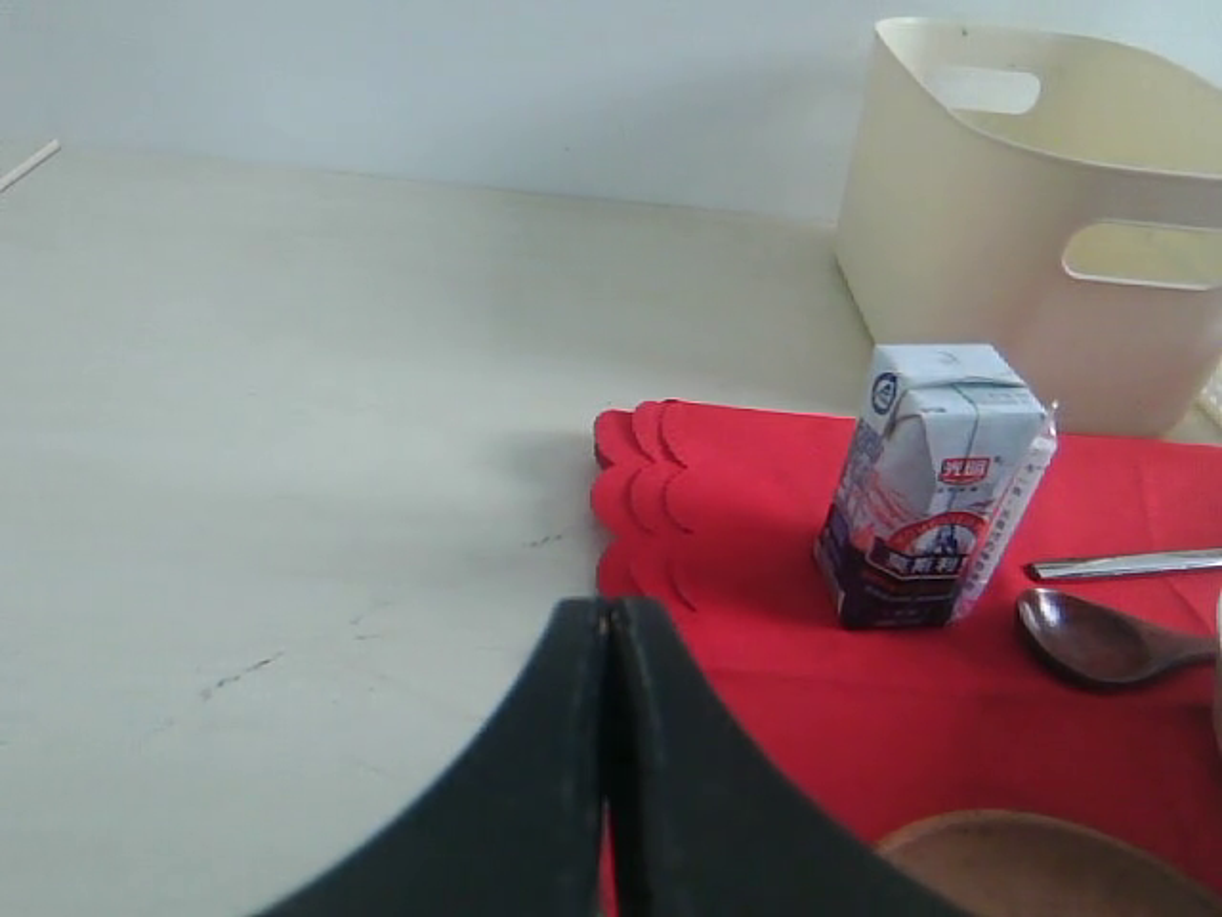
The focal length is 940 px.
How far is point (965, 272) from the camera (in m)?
0.442
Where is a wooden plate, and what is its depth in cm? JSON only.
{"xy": [1003, 864], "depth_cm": 27.6}
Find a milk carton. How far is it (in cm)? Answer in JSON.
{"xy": [951, 425], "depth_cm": 29.1}
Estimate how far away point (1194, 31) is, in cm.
60.7
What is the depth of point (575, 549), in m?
0.386
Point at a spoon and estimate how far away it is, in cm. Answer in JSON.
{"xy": [1093, 644], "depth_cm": 34.9}
